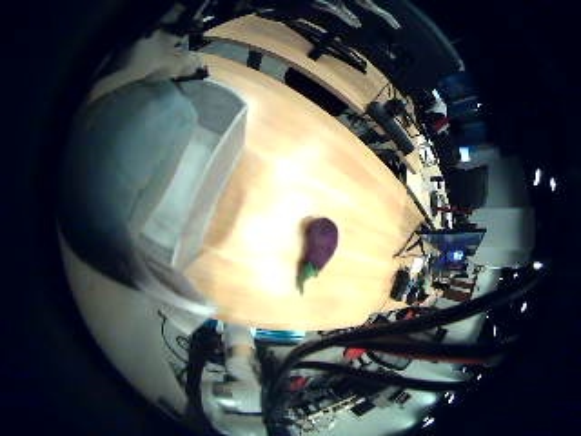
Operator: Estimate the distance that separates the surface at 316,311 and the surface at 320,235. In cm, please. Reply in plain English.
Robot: The direct distance between the surface at 316,311 and the surface at 320,235 works out to 30.2 cm.
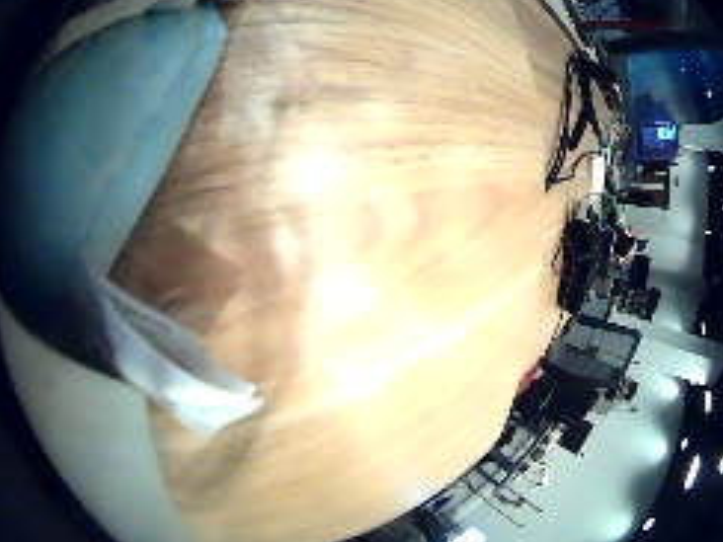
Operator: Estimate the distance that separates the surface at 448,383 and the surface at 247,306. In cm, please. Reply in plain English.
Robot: The direct distance between the surface at 448,383 and the surface at 247,306 works out to 13.4 cm.
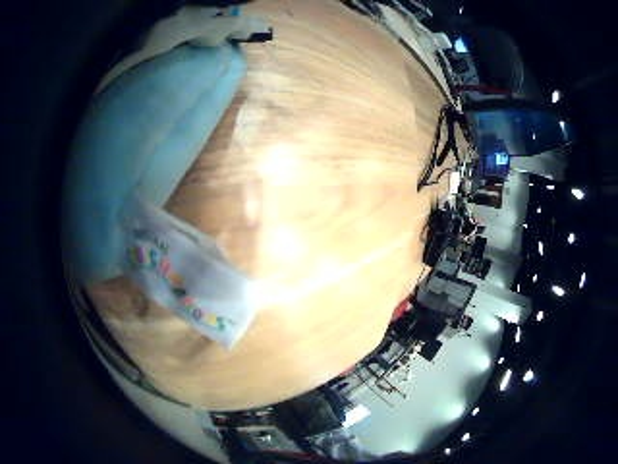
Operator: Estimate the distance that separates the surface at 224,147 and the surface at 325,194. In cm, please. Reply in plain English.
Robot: The direct distance between the surface at 224,147 and the surface at 325,194 works out to 7.2 cm.
